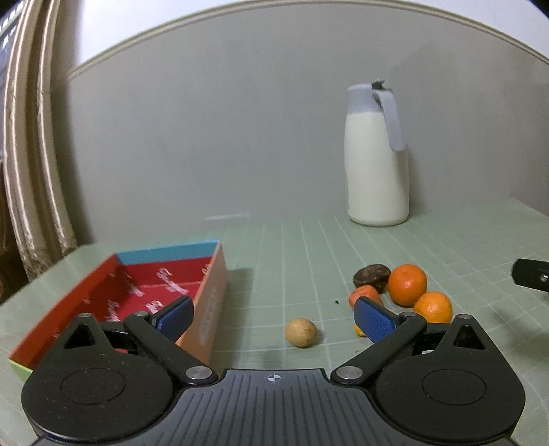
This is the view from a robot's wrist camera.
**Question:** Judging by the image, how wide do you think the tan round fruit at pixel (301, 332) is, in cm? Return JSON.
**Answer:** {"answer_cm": 2.7}

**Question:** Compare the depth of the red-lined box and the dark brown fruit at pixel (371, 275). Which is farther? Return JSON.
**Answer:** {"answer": "red-lined box"}

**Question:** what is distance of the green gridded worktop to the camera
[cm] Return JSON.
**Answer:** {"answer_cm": 42.4}

